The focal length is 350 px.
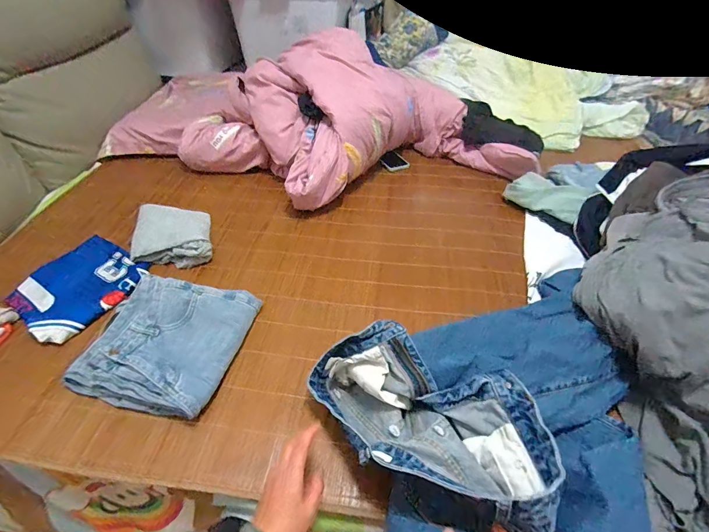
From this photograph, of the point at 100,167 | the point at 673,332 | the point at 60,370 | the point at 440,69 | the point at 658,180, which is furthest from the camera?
the point at 440,69

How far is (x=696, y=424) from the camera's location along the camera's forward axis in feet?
1.651

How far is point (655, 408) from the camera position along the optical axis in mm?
543

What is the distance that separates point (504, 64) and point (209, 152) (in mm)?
1186

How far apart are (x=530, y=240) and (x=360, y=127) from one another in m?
0.536

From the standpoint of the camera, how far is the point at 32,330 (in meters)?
0.664

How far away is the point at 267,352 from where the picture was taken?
2.193 ft

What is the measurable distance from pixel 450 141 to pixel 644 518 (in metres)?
1.045

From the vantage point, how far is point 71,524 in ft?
2.271

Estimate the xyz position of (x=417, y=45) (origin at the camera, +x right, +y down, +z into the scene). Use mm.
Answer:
(272, -959, 1525)

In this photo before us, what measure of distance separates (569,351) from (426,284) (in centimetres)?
30.5

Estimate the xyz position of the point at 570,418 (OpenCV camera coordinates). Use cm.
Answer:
(33.4, 23.6, 54.4)

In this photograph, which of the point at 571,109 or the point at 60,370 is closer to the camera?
the point at 60,370

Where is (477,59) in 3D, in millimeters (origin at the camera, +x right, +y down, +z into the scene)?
(503, -850, 1442)

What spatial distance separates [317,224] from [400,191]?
0.312 metres

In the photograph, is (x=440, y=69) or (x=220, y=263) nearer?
(x=220, y=263)

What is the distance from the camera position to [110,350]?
62.3cm

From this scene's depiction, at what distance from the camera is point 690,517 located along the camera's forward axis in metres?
0.483

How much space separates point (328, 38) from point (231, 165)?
1.624ft

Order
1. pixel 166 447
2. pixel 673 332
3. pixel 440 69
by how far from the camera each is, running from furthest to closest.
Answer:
pixel 440 69 > pixel 166 447 > pixel 673 332

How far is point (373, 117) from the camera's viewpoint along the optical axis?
3.190 ft

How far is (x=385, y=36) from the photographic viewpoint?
1.562 metres
